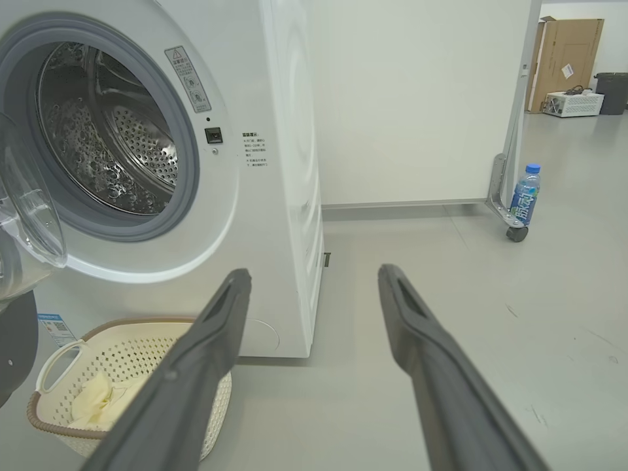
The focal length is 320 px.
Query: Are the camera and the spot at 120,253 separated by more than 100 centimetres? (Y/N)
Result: N
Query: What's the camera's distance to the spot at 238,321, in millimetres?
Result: 93
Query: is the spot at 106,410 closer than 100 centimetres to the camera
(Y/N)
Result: Y
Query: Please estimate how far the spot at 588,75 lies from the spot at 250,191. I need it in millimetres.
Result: 3111
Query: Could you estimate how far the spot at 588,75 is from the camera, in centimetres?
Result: 237.1
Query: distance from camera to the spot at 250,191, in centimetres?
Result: 46.7
